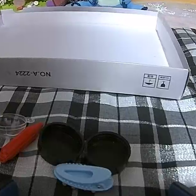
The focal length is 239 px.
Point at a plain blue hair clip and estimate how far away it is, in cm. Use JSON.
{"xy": [84, 177], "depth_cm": 15.1}
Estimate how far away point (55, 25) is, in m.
0.377
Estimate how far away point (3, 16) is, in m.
0.394
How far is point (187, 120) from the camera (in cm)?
20.7
